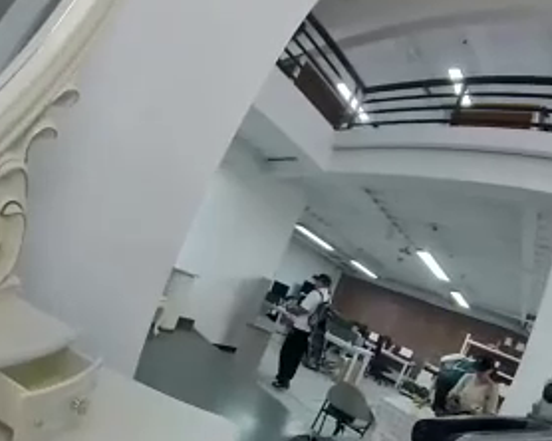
Input: Please tell me the depth of pixel (340,146) as seen from the camera. [meters]
Output: About 3.2 meters.
Input: How far away from the viewer does pixel (181,128) sit (meters)?
Output: Around 0.8 meters.
Input: Which is more close to camera, pixel (410,332) or pixel (235,163)?
Output: Should be pixel (235,163).
